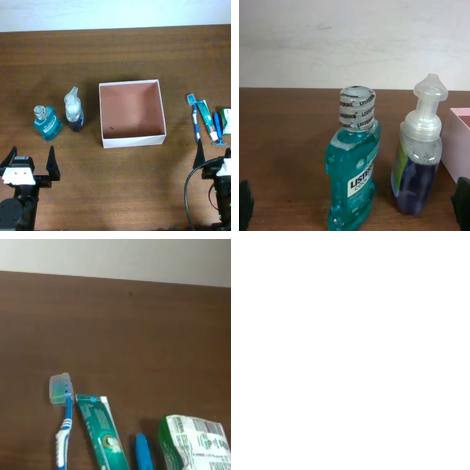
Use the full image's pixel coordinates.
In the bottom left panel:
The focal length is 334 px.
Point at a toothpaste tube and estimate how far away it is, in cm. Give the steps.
Pixel: (103, 440)
Edges: (95, 449), (119, 441)
Apparent span = √((119 − 95)² + (449 − 441)²) = 25 px
True span ≈ 2.2 cm
Depth = focal length × true span / apparent span = 334 × 2.2 / 25 = 29.4 cm
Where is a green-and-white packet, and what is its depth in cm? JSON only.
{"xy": [200, 455], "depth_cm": 26.0}
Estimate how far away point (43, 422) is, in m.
0.317
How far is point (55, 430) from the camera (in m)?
0.309
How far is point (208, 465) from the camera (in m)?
0.252
